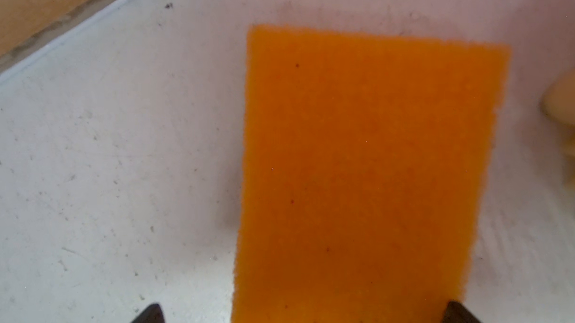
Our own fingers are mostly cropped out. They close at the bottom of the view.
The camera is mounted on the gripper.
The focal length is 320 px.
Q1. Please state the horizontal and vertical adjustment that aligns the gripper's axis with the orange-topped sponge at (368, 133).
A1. Right by 1.9 cm, up by 4.7 cm.

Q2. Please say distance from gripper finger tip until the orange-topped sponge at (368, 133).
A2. 5.6 cm.

